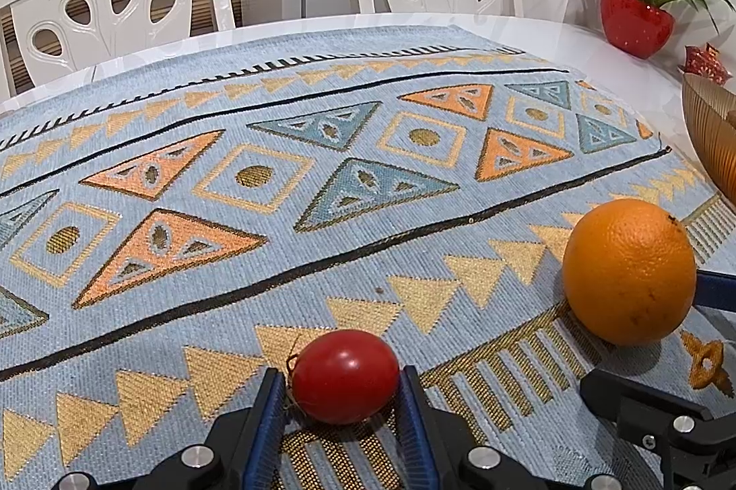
Query: Quick one: tapping the small red tomato at <343, 376> to move it nearer the orange at <627, 261>. left or right side, as seen in the image?
Result: Left.
Query: A caption banner slides in from one edge of the photo. From which edge, top or bottom, must it come to cover the small red tomato at <343, 376> before the orange at <627, 261>?
Result: Bottom.
Query: Suppose the small red tomato at <343, 376> leans over sideways onto the orange at <627, 261>. Which side of the small red tomato at <343, 376> should be propped, right or left, camera's view?
Result: Right.
